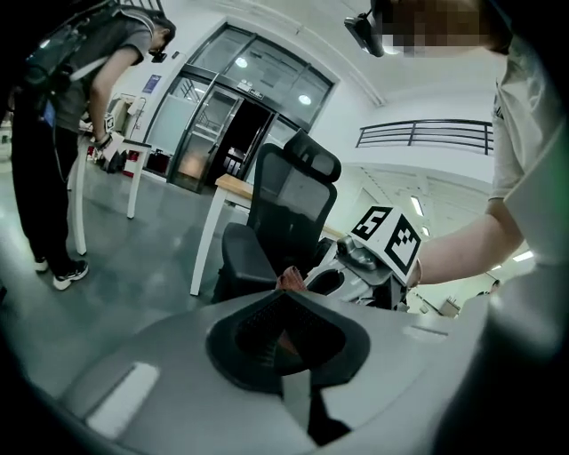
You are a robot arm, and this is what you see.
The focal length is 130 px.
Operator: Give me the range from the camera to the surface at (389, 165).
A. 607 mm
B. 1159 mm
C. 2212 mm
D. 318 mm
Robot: C.
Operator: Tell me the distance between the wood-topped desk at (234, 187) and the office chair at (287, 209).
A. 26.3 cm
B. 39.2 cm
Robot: A.
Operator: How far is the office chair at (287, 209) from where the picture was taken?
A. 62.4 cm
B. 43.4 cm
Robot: A.
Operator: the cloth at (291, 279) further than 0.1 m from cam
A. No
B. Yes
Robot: B.
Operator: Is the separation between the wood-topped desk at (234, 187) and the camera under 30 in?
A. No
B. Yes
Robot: B.
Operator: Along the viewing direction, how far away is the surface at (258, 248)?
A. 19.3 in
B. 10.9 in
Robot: B.
